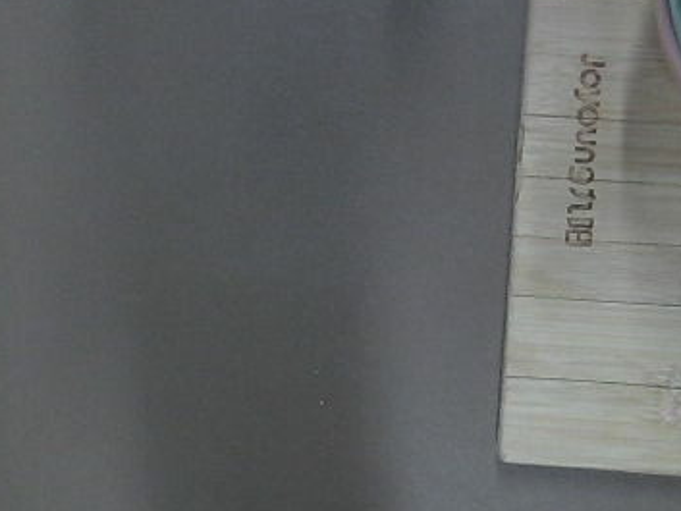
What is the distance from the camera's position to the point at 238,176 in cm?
35.8

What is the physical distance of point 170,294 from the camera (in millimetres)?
362

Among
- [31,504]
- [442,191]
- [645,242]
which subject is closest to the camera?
[645,242]

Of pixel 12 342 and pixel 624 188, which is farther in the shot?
pixel 12 342

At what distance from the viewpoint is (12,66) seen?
14.59 inches

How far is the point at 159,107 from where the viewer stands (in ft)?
1.188

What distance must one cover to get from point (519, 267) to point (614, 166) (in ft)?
0.166

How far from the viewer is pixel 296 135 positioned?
354 mm

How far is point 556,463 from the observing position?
0.330 metres

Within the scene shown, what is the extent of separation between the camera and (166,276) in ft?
1.188

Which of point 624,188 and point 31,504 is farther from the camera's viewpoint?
point 31,504

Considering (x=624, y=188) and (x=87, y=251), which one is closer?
(x=624, y=188)

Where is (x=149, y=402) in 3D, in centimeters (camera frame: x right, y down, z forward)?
(-7.7, 5.9, 36.3)

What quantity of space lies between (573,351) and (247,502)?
143 mm

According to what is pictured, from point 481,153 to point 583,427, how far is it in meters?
0.112

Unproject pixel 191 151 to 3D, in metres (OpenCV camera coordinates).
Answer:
(-0.058, -0.041, 0.360)

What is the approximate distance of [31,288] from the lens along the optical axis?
0.370 meters

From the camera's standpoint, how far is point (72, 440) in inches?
14.49

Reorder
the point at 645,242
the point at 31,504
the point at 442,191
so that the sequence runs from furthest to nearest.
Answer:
the point at 31,504
the point at 442,191
the point at 645,242

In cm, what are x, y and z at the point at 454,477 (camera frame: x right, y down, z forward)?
(4.5, 8.8, 34.6)

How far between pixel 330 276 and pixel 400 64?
0.086m

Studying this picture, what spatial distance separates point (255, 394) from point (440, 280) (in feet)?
0.285

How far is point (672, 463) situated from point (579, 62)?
0.506ft
